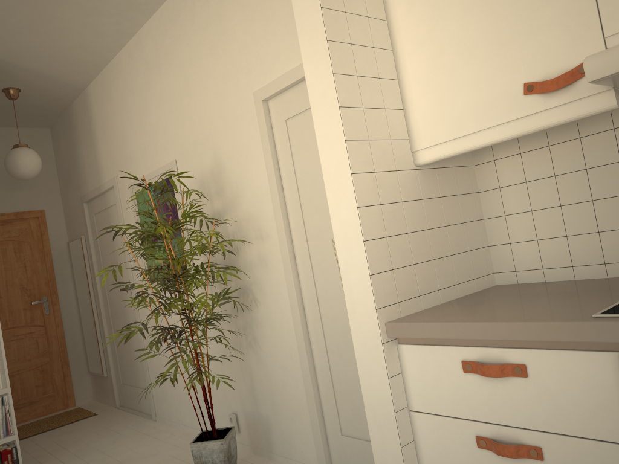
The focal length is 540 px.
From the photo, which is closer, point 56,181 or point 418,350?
point 418,350

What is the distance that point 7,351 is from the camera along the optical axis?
516 centimetres

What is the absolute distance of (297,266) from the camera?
277 centimetres

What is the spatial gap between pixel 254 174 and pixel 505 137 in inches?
66.7

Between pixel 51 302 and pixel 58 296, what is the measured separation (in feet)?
0.30

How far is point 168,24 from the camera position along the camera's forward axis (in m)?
3.46

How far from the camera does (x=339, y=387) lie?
264 cm

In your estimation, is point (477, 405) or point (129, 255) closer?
point (477, 405)

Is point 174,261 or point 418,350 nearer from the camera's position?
point 418,350

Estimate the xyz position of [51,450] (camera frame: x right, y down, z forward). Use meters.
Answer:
(-1.96, 1.69, 4.07)

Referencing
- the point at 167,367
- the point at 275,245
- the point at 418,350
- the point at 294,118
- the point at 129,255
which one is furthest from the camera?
the point at 129,255

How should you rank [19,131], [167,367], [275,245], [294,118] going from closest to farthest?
[294,118] < [275,245] < [167,367] < [19,131]

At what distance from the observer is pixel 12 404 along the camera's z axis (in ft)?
11.3

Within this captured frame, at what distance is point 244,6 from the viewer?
2.82 metres

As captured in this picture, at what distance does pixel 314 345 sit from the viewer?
2.74 meters

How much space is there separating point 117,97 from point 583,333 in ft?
13.0

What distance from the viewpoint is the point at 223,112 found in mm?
3087

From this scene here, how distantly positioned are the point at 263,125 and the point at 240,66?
1.27 ft

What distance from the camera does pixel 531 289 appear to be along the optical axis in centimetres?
164

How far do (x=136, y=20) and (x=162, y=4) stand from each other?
277 mm

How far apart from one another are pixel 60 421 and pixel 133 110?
9.65ft

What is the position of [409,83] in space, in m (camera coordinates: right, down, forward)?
(0.31, -0.45, 1.65)

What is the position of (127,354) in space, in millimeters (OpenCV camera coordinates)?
(-1621, 1128, 4784)
